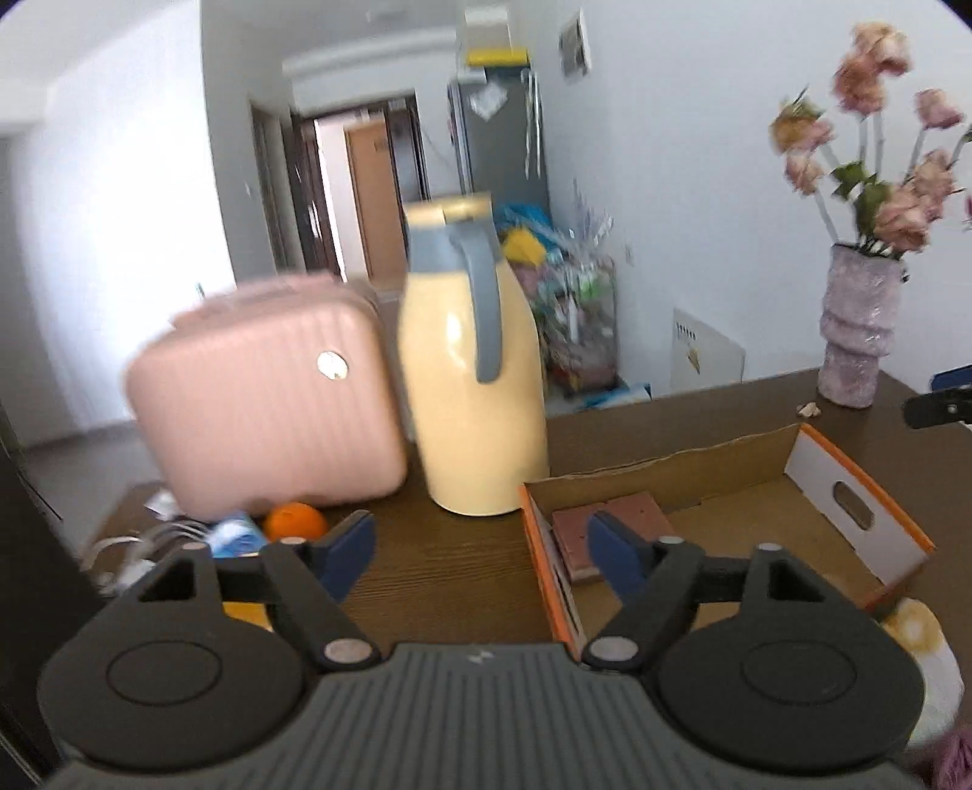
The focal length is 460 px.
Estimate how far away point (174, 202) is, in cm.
199.6
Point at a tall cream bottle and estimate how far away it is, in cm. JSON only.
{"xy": [467, 330], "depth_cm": 37.9}
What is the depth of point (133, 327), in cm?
225.8
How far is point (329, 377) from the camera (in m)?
0.427
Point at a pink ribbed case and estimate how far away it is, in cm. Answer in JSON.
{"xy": [265, 401], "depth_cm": 42.4}
